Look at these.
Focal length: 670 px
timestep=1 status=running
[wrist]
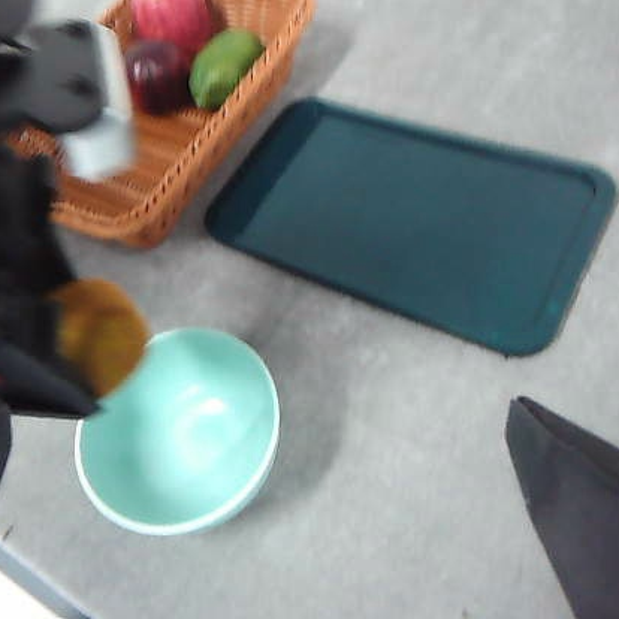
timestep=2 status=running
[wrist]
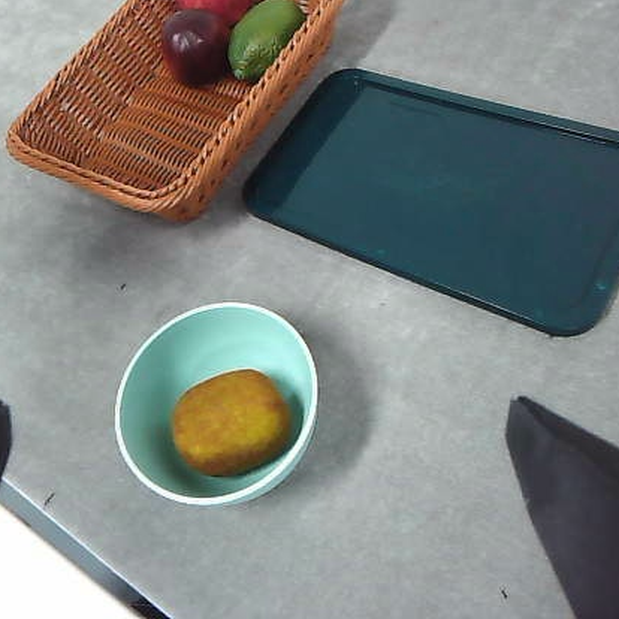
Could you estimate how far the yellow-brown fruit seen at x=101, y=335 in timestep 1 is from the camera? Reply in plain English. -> The z-distance from the camera to the yellow-brown fruit seen at x=101, y=335 in timestep 1 is 30.2 cm.
